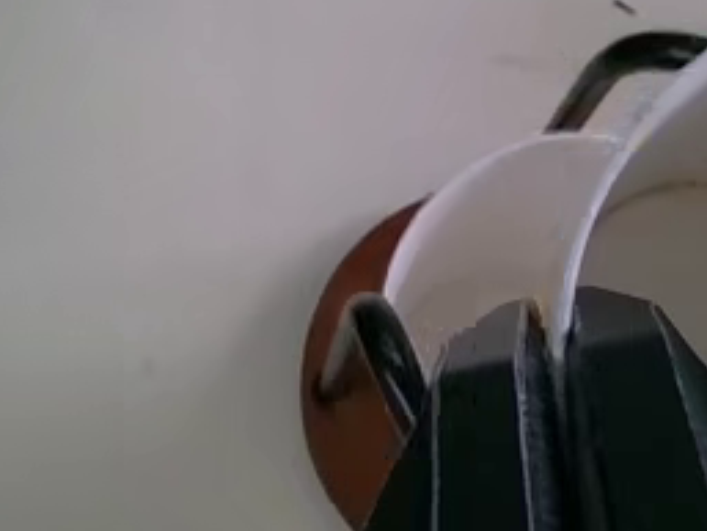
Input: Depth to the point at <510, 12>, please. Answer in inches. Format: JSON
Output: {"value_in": 11.3}
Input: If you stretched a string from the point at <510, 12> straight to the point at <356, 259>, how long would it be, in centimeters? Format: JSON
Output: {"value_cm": 8.1}
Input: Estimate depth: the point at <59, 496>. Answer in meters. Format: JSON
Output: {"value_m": 0.248}
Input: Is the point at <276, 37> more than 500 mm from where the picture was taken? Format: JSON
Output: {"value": false}
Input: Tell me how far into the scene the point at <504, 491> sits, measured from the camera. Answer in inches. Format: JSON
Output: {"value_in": 2.7}
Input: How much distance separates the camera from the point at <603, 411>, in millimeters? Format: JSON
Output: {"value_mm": 71}
